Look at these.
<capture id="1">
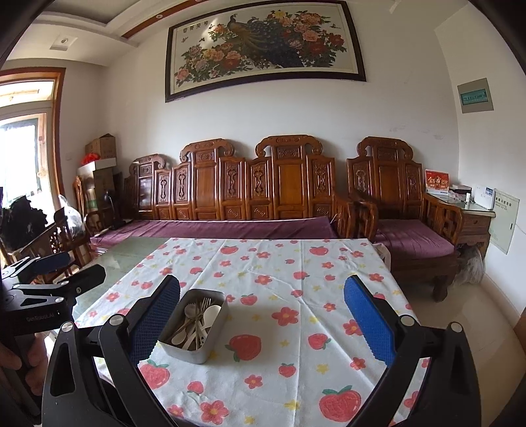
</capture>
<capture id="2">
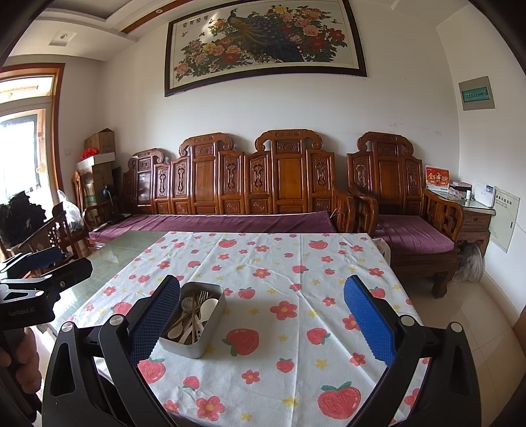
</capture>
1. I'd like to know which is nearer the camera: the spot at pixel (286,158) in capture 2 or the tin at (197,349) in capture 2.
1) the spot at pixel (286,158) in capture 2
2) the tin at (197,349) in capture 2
2
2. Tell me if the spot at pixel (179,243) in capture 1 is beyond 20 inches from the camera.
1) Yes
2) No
1
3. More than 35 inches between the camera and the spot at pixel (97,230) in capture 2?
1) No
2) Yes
2
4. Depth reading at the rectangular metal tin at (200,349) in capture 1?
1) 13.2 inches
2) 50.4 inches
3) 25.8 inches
1
